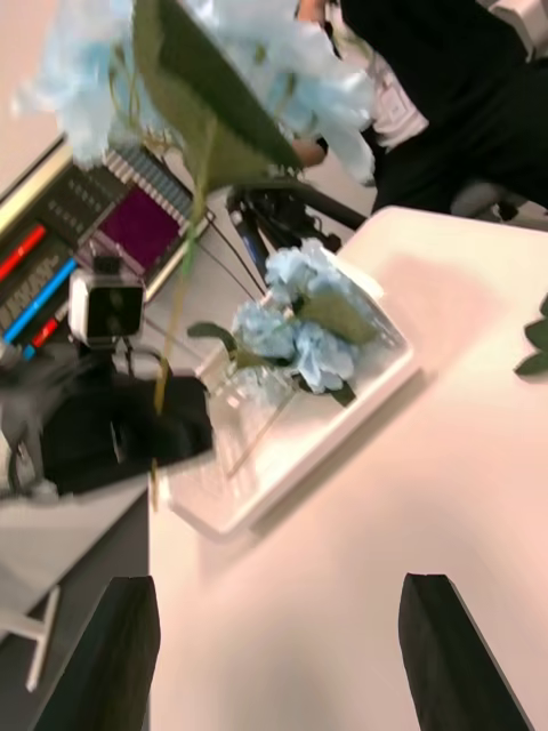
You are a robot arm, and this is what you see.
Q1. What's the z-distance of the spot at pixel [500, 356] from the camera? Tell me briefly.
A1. The spot at pixel [500, 356] is at a depth of 462 mm.

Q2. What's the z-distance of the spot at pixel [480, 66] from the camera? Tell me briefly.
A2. The spot at pixel [480, 66] is at a depth of 1049 mm.

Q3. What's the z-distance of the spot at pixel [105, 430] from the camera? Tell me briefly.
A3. The spot at pixel [105, 430] is at a depth of 290 mm.

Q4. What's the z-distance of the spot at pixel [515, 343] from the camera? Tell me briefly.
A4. The spot at pixel [515, 343] is at a depth of 459 mm.

